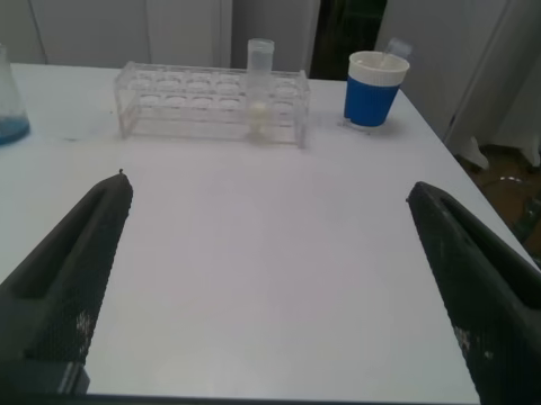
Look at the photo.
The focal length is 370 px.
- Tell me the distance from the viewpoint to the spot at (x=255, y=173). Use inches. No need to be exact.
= 17
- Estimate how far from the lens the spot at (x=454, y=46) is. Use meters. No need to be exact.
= 1.45
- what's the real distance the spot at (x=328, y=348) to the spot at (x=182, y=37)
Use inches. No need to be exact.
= 47
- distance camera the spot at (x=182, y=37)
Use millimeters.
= 1195
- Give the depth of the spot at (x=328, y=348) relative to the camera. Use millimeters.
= 267
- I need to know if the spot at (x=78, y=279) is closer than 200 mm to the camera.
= yep
